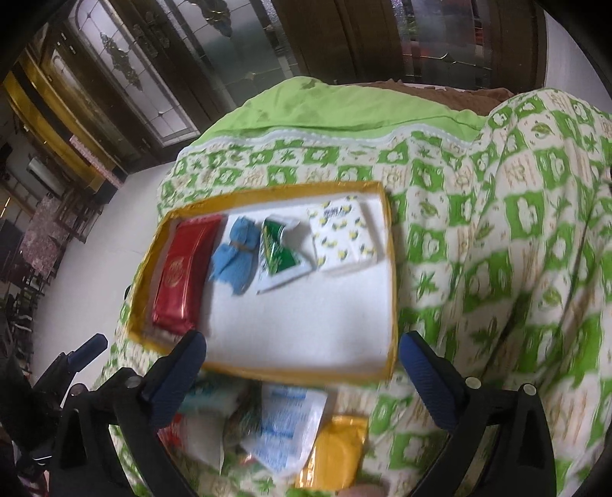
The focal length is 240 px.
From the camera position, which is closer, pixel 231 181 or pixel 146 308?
pixel 146 308

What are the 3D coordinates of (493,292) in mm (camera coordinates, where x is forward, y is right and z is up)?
(119, 129, -19)

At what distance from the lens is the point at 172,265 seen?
0.872 feet

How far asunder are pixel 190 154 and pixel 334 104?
271 mm

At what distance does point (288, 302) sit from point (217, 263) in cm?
8.8

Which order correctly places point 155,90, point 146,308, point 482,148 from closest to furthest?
point 482,148 < point 146,308 < point 155,90

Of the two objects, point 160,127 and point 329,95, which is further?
point 160,127

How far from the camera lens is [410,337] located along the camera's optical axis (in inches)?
3.72

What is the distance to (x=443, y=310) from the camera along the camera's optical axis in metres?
0.173

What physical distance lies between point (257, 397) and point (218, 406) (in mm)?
42

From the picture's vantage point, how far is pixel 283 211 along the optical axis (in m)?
0.277

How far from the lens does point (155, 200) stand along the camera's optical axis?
4.527 feet

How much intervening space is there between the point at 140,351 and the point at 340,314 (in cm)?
27.8

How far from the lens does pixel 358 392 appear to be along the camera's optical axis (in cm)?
17.8

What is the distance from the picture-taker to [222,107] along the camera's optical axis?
1029 mm

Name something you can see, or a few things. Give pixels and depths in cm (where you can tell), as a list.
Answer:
- green-and-white pack [279,250]: 22.8 cm
- gold-rimmed white tray [390,306]
- red pack [184,275]: 25.1 cm
- quilt [516,229]
- blue cloth [235,260]: 24.1 cm
- yellow-dotted tissue pack [344,233]: 21.6 cm

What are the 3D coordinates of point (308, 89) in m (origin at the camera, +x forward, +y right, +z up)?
(0.333, 0.010, 0.309)

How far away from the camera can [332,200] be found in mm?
236
